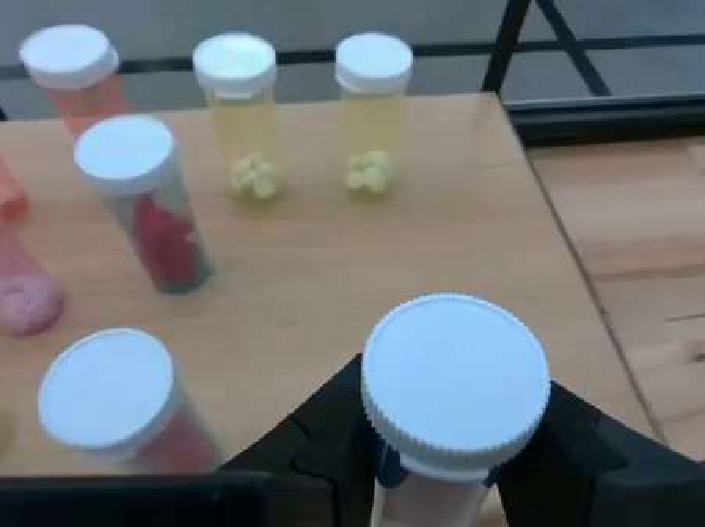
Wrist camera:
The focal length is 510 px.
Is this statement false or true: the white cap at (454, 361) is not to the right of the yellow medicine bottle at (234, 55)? false
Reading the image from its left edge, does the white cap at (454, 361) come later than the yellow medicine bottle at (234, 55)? yes
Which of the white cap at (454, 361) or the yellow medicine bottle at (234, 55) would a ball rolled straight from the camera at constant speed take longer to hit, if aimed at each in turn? the yellow medicine bottle
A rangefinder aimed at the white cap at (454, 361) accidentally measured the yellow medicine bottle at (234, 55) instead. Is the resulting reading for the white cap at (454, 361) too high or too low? too high
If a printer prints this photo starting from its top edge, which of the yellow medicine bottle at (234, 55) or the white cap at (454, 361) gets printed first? the yellow medicine bottle
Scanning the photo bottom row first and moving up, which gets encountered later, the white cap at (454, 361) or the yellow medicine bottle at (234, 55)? the yellow medicine bottle
